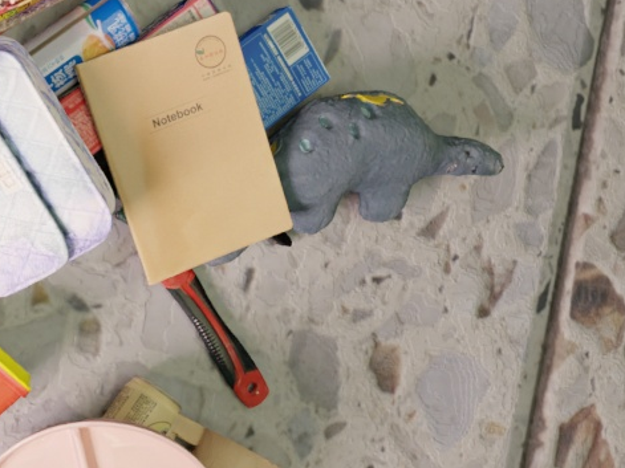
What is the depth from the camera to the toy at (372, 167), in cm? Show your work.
Opposite edges: (287, 202), (501, 155)
Actual span parallel to the image plane: about 21.4 cm
Span in pixels = sqrt((501 - 287)^2 + (202 - 155)^2) = 219 px
Focal length: about 1220 px
Distance = focal length * actual span / span in pixels = 1220 * 21.4 / 219 = 119.2 cm
